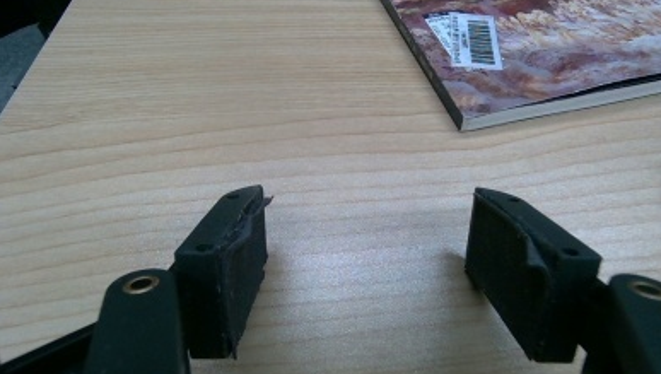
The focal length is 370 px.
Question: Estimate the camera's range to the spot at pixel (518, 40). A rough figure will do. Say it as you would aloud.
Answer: one hundred fifty-eight millimetres

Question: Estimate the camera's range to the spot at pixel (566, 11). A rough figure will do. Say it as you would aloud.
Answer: one hundred seventy-three millimetres

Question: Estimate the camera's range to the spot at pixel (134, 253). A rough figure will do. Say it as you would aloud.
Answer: one hundred eight millimetres

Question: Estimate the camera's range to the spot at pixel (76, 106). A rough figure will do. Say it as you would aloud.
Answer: one hundred forty-four millimetres

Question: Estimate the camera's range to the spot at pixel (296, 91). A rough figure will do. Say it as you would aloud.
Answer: one hundred forty-eight millimetres

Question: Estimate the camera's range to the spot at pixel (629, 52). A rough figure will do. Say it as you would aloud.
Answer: one hundred fifty-four millimetres

